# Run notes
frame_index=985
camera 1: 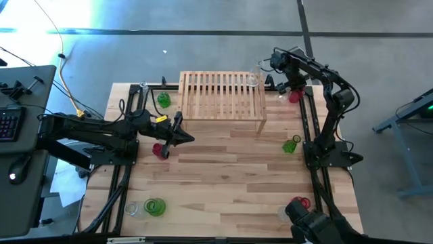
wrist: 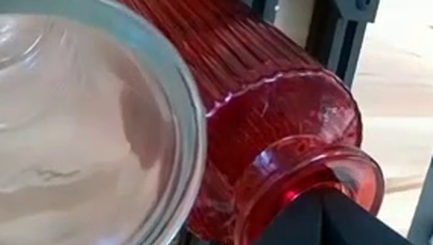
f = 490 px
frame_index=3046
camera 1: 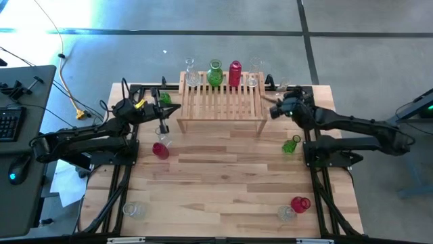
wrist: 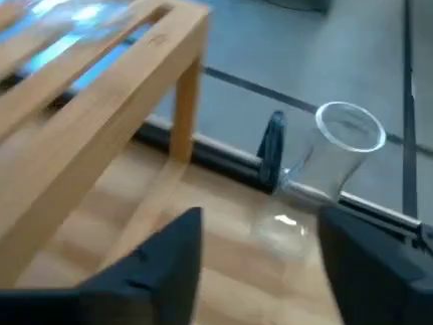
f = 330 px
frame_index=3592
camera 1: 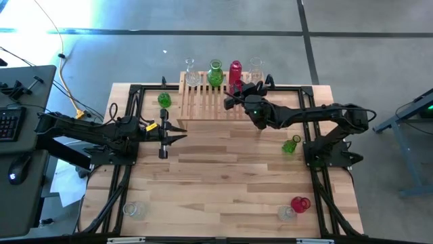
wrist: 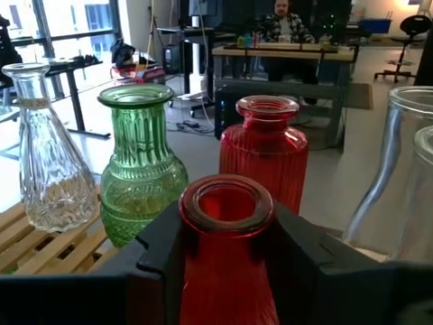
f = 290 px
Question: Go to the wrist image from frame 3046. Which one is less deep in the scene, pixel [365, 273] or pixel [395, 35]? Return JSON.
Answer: {"value": "pixel [365, 273]"}

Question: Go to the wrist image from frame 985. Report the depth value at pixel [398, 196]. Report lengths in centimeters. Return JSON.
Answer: {"value_cm": 33.3}

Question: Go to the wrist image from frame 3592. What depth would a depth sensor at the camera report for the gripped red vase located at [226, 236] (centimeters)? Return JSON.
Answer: {"value_cm": 8.2}

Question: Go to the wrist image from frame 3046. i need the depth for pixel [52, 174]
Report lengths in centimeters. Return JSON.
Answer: {"value_cm": 12.1}

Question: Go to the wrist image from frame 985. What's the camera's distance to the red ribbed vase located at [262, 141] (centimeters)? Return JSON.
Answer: {"value_cm": 11.6}

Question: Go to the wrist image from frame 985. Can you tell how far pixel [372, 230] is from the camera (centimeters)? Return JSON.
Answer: {"value_cm": 7.9}

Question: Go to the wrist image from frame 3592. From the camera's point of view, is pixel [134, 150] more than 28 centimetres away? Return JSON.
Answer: {"value": false}

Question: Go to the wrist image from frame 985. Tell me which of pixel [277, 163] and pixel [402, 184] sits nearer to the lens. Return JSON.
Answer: {"value": "pixel [277, 163]"}

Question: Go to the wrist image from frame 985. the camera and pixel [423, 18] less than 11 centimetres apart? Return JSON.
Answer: {"value": false}

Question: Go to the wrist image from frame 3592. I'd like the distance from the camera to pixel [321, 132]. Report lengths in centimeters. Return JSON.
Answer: {"value_cm": 322.5}

